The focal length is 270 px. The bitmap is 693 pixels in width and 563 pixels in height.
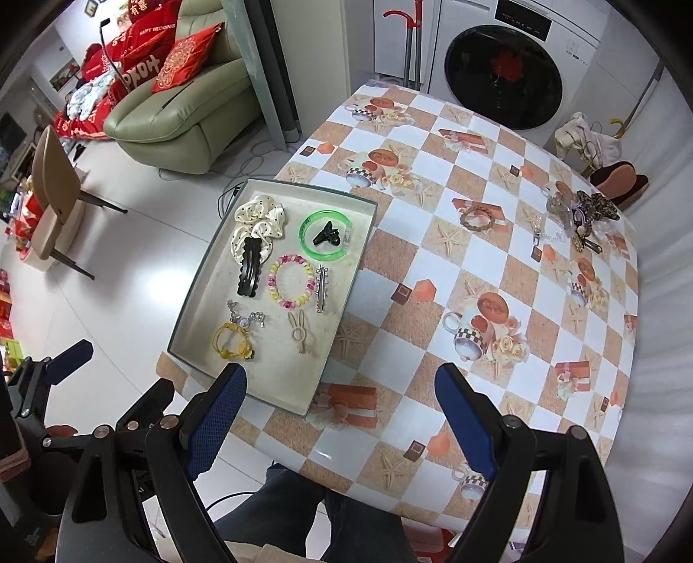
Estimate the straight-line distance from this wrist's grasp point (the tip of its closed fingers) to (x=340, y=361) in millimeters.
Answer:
203

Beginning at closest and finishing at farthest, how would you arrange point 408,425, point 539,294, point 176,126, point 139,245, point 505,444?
point 505,444 < point 408,425 < point 539,294 < point 176,126 < point 139,245

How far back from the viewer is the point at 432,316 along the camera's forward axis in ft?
1.099

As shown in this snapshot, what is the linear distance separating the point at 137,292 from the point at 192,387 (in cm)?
104.3

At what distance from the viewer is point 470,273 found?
0.347m

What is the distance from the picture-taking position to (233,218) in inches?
14.93

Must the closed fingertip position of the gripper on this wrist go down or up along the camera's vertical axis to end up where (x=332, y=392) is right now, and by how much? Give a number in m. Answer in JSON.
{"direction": "down", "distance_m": 0.083}

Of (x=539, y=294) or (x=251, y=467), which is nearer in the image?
(x=539, y=294)

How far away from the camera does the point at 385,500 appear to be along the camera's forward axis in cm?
26.4

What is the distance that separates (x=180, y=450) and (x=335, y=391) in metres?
0.267

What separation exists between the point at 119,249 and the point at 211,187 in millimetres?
660

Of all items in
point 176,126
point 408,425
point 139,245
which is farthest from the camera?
point 139,245

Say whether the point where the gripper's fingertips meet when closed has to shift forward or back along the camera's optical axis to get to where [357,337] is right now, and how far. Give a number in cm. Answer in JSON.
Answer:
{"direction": "forward", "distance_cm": 20.5}

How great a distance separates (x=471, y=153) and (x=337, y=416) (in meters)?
0.499

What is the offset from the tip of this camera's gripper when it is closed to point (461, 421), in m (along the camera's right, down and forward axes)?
(0.045, 0.012, -0.043)

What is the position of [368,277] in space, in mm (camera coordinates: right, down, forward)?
(39, -24, 356)

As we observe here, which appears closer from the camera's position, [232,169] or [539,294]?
[539,294]

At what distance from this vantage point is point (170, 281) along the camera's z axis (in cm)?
101.4

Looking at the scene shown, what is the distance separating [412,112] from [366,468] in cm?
62.6

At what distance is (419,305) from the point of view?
340 mm

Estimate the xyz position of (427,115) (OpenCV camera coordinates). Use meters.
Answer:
(0.182, -0.372, 0.439)

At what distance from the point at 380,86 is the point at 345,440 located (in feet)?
2.301

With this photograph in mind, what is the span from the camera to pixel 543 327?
1.033ft

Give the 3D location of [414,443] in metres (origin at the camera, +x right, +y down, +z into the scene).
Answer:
(0.094, 0.185, 0.290)

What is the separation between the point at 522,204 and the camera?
1.225 feet

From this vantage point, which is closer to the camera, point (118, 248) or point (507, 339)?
point (507, 339)

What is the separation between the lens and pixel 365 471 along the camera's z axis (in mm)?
281
